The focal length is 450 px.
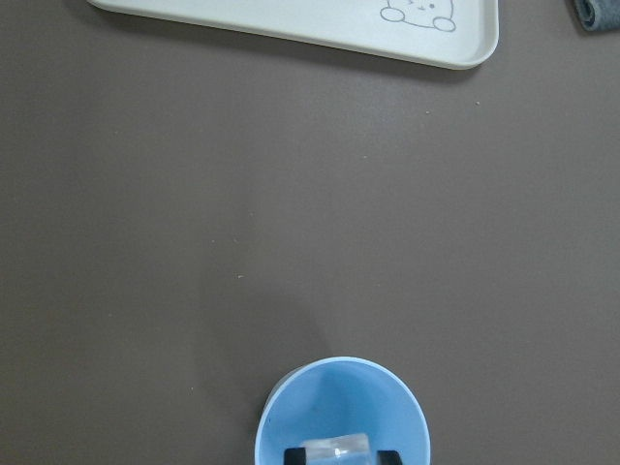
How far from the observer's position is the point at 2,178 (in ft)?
0.874

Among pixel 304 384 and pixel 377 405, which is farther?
pixel 304 384

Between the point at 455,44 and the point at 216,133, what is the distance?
0.190 metres

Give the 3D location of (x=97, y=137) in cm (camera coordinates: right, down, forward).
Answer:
(-13.3, -6.1, 28.1)

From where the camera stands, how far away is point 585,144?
341 millimetres

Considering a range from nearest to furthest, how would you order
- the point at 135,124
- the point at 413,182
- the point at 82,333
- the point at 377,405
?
1. the point at 377,405
2. the point at 82,333
3. the point at 135,124
4. the point at 413,182

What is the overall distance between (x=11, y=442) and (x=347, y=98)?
0.947 ft

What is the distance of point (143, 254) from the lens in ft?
0.891

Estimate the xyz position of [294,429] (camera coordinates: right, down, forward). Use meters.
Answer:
(-0.009, 0.112, 0.260)

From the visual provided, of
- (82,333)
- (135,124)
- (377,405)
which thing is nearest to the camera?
(377,405)

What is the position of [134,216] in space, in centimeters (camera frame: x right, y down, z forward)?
(-10.7, -1.1, 27.5)

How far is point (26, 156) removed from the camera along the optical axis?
27.1cm

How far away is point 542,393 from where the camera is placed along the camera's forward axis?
0.296 meters

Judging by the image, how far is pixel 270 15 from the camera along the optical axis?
12.38 inches

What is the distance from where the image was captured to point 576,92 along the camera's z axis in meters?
0.349

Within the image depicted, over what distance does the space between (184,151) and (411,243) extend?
0.160 m

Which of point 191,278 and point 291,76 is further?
point 291,76

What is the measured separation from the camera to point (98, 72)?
0.948ft

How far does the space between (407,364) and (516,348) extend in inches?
3.05

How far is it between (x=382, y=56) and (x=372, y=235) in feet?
0.437

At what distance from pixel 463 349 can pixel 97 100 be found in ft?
0.931

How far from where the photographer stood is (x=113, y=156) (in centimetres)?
28.0
